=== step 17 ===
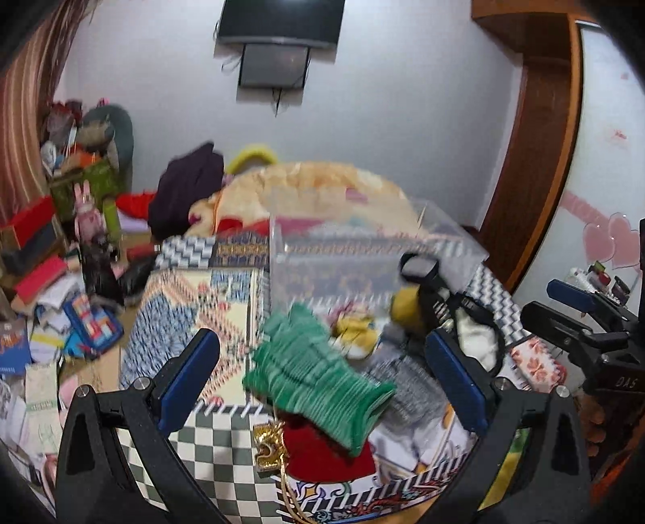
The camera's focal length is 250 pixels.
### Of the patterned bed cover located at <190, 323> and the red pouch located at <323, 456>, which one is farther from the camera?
the patterned bed cover

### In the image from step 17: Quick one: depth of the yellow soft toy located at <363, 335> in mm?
187 mm

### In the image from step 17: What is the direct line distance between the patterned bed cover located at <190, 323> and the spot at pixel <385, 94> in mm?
1766 mm

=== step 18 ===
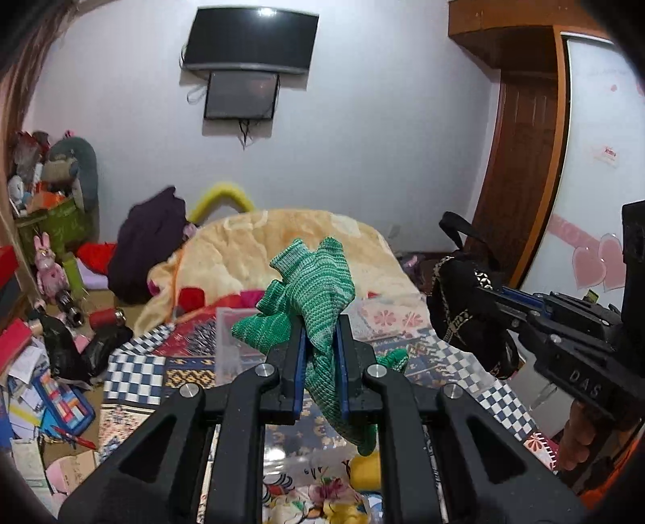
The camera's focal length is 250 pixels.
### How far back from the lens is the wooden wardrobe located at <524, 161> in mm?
1427 mm

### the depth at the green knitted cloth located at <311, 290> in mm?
115 mm

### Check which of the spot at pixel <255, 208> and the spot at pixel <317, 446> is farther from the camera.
the spot at pixel <255, 208>

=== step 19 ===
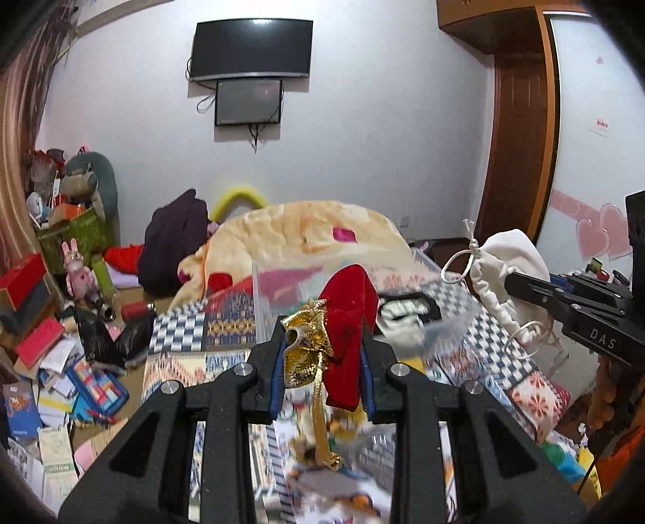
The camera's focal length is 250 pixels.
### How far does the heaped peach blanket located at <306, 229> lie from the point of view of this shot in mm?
848 mm

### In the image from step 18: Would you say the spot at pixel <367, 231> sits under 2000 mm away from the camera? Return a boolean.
true

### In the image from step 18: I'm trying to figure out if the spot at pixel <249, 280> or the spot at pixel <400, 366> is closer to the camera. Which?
the spot at pixel <400, 366>

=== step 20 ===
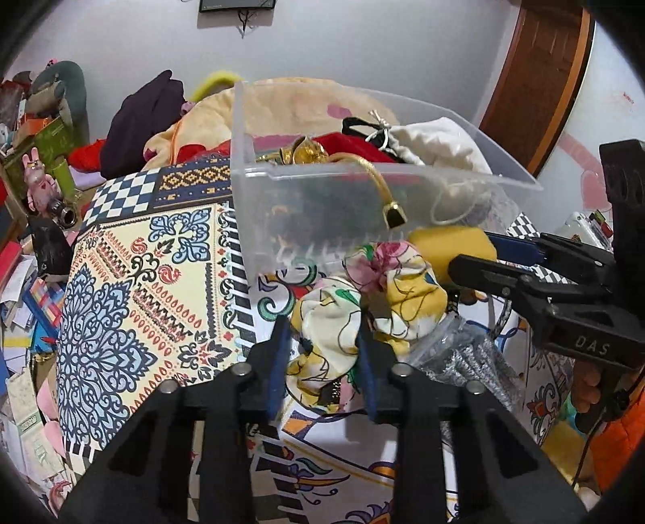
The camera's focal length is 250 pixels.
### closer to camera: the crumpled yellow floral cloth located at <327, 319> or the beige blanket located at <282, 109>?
the crumpled yellow floral cloth

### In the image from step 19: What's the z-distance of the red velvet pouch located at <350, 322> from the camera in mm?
99 mm

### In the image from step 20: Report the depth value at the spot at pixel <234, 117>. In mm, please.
112 mm

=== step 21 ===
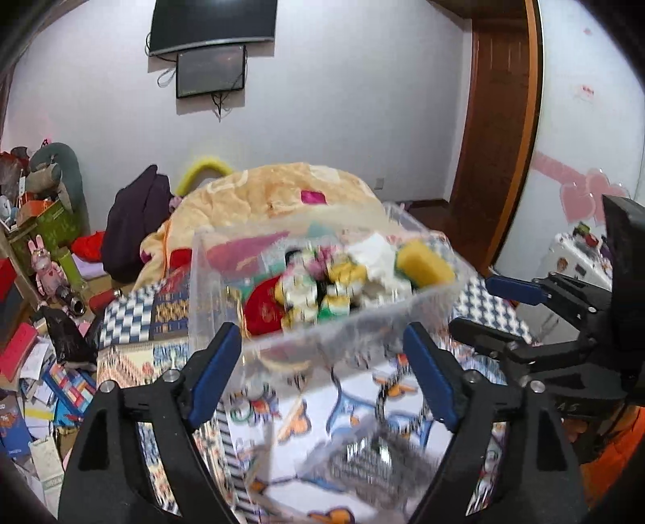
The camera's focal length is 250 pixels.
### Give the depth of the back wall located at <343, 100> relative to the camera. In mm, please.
1420 mm

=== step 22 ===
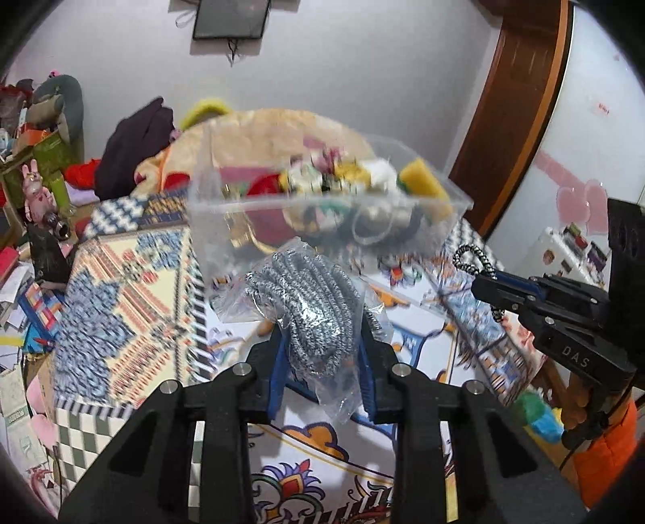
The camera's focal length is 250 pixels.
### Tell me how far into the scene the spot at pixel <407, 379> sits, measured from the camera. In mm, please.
71 mm

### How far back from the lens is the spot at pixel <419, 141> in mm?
1888 mm

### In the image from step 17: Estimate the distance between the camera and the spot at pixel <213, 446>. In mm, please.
133 mm

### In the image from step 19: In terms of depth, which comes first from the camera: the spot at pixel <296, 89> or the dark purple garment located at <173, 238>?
the dark purple garment located at <173, 238>

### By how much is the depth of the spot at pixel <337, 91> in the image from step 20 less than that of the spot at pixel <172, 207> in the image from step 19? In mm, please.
653 mm

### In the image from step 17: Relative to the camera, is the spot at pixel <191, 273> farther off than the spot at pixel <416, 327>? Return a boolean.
true

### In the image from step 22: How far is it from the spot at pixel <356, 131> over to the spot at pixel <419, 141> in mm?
667 mm

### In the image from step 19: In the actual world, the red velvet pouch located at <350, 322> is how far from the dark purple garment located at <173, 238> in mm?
836 mm

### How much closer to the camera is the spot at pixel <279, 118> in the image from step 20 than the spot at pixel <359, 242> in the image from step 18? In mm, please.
655 mm

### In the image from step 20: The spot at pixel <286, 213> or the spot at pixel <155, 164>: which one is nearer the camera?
the spot at pixel <286, 213>

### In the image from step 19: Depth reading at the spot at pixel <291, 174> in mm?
1556 mm

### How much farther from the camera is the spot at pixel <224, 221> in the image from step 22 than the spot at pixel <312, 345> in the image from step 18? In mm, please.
40 mm

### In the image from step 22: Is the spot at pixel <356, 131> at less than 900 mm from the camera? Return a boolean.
false

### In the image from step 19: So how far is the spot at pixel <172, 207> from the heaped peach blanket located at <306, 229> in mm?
561 mm

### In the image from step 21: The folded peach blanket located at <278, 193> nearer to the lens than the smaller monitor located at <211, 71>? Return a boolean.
true

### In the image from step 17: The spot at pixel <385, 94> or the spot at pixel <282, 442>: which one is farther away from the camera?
the spot at pixel <385, 94>

